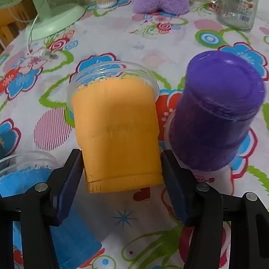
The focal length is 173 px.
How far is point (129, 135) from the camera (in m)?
0.102
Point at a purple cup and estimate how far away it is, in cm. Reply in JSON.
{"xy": [218, 111], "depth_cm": 8.0}
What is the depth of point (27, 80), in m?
0.255
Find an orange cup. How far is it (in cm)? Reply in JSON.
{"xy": [116, 131], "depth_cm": 10.2}
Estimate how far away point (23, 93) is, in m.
0.236
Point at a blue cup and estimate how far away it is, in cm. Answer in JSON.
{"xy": [72, 240], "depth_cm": 8.0}
